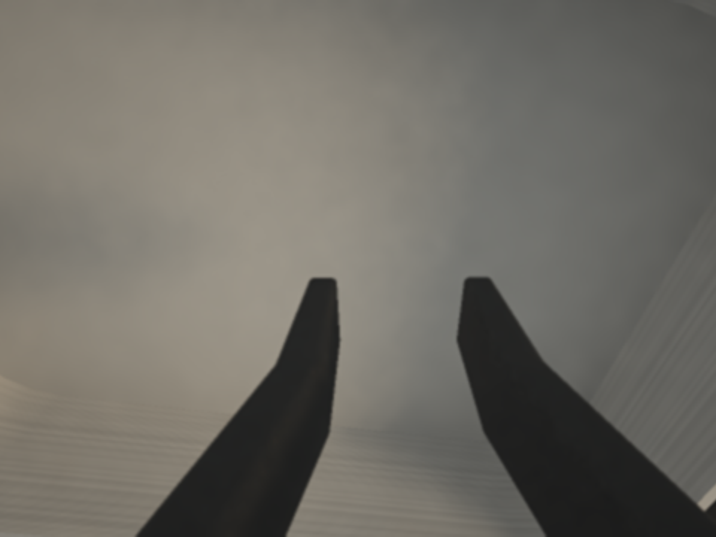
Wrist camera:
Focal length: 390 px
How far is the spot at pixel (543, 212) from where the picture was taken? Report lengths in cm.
about 13.6 centimeters
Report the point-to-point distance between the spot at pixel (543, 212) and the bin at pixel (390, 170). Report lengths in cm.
about 5.8 centimeters
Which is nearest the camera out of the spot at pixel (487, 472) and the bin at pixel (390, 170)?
the bin at pixel (390, 170)
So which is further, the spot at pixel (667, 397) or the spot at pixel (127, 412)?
the spot at pixel (127, 412)
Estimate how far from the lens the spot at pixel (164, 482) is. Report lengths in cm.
about 16.1 centimeters
